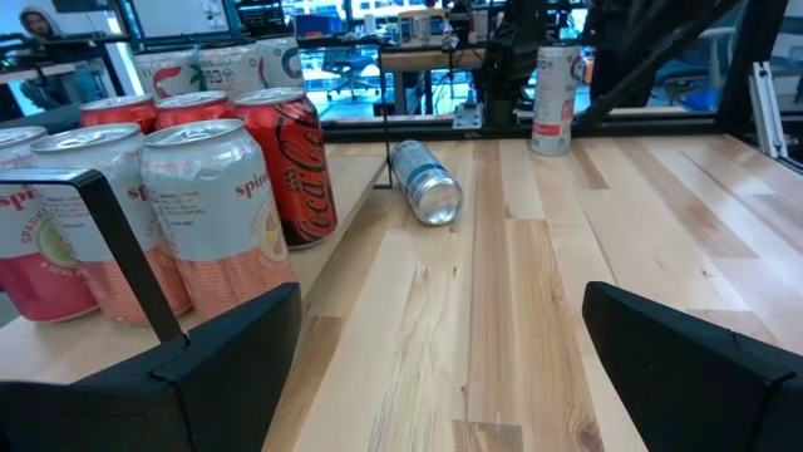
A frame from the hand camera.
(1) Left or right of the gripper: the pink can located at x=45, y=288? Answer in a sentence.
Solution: For alignment with the pink can located at x=45, y=288, the direction of travel is left.
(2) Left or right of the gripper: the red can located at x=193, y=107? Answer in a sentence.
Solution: For alignment with the red can located at x=193, y=107, the direction of travel is left.
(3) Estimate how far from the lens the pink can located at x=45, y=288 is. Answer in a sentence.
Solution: From the look of it, the pink can located at x=45, y=288 is 0.264 metres from the camera.
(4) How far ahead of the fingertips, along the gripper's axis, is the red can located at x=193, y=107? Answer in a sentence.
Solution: Along the gripper's pointing direction, the red can located at x=193, y=107 lies ahead of the fingertips by 0.213 metres.
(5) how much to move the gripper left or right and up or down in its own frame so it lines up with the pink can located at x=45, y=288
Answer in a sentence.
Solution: The in-plane displacement from the gripper axis to the pink can located at x=45, y=288 amounts to 0.247 metres left and 0.070 metres down.
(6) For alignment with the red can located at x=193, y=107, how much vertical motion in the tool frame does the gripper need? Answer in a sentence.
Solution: From the hand camera's perspective, the red can located at x=193, y=107 is offset from the gripper centerline by 0.040 metres up.
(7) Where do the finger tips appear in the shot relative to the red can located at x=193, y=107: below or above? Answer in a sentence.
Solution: In the shot, the finger tips are below the red can located at x=193, y=107.
